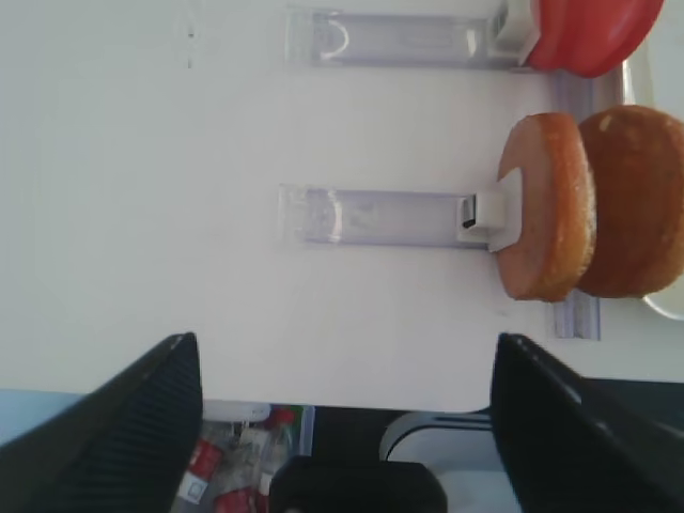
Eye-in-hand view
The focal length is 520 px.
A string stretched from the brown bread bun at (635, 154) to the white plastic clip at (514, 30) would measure 103 millimeters.
